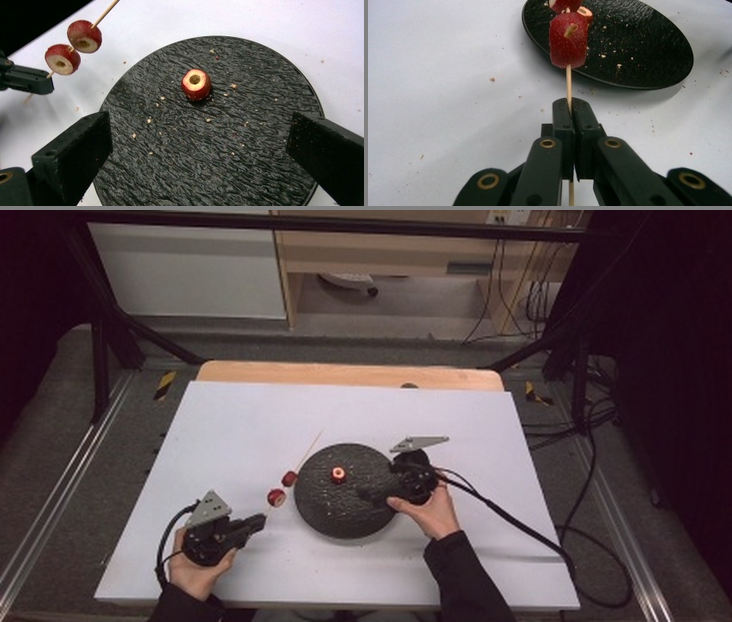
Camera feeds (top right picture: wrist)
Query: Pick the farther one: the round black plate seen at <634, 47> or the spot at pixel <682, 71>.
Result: round black plate seen at <634, 47>
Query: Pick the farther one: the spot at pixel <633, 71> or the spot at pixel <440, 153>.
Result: spot at pixel <633, 71>
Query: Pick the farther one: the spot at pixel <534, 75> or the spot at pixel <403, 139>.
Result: spot at pixel <534, 75>
